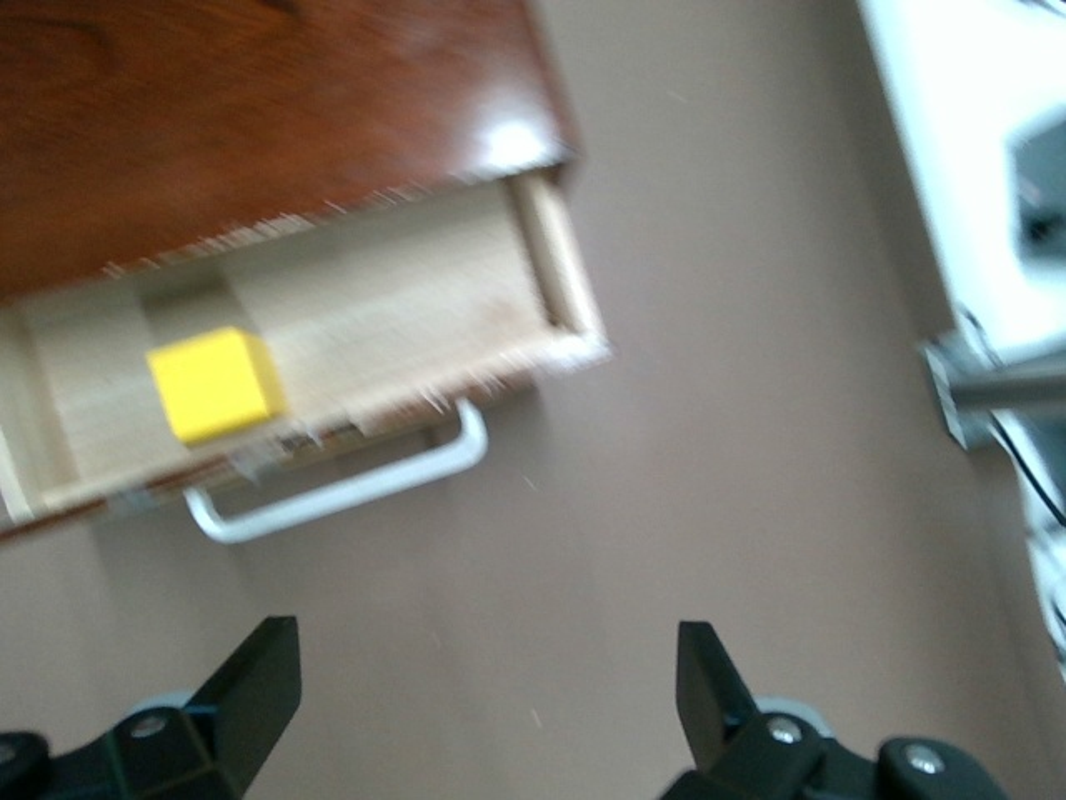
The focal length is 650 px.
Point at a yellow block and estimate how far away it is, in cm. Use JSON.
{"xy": [217, 379], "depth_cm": 33.3}
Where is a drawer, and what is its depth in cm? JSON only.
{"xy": [402, 309], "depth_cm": 39.6}
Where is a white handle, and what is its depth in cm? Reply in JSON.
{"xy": [442, 462], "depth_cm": 37.2}
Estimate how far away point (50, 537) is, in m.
0.484
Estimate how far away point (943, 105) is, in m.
0.558
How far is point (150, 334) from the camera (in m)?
0.378
